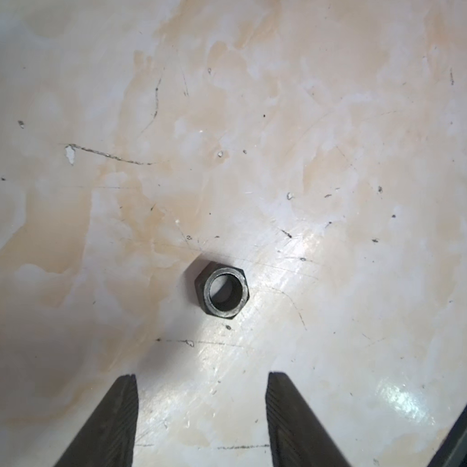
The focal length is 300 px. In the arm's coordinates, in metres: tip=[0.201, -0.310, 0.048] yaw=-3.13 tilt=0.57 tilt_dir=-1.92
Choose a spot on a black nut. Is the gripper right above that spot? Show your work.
Black nut: pixel (223, 302)
Spot straight below the gripper: (175, 352)
Error right in the image ≈ 0.021 m
Error up in the image ≈ 0.020 m
Image right, in the arm's axes = (cos(yaw), sin(yaw)) = (cos(-3.13), sin(-3.13)) = (-1.000, -0.012)
Image up, in the arm's axes = (-sin(yaw), cos(yaw)) = (0.012, -1.000)
Move = error right × image right + error up × image up = 0.021 × (-1.000, -0.012) + 0.020 × (0.012, -1.000) = (-0.021, -0.020) m
Goal = tip + move = (0.201, -0.310) + (-0.021, -0.020) = (0.180, -0.330) m
Length of the move = √((-0.021)² + (-0.020)²) = 0.029 m
Lined up (within 0.02 m)? 0.029 ≥ 0.02, so no
